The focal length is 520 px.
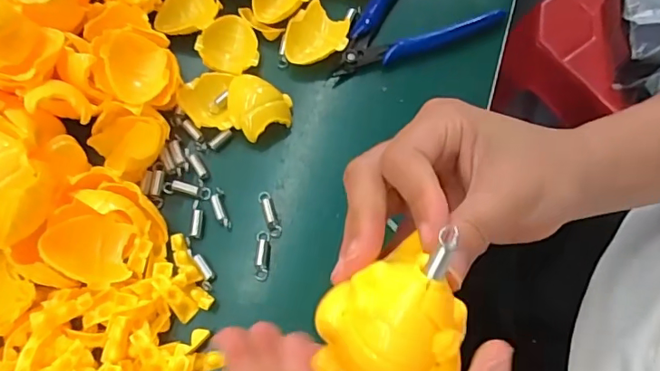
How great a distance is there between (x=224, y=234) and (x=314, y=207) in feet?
0.183

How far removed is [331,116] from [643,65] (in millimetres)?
441

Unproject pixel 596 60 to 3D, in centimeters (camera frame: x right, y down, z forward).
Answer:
(32.5, -15.3, 63.1)

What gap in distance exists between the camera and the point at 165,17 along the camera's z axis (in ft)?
1.141

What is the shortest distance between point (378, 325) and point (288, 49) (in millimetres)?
222

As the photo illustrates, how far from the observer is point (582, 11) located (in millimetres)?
659

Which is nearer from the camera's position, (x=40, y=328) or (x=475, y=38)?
(x=40, y=328)

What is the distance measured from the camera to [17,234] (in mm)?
246

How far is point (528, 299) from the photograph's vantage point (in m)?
0.347

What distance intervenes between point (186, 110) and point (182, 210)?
0.067 m

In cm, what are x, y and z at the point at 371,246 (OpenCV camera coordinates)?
(1.5, 2.2, 18.9)

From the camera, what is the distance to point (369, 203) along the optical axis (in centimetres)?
20.0

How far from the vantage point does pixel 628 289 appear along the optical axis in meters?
0.329

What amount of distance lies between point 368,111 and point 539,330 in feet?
0.596

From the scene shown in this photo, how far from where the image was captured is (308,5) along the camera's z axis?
13.55 inches

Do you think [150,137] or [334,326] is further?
[150,137]

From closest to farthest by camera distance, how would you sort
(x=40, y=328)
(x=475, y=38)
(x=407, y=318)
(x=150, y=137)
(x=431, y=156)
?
(x=407, y=318)
(x=431, y=156)
(x=40, y=328)
(x=150, y=137)
(x=475, y=38)

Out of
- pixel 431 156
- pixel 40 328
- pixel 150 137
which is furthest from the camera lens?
pixel 150 137

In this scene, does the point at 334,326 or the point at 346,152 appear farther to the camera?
the point at 346,152

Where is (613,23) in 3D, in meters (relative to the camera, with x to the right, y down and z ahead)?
(0.344, -0.197, 0.627)

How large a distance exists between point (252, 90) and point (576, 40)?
0.502 metres

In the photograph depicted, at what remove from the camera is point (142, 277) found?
285mm

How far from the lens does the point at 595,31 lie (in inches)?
25.41
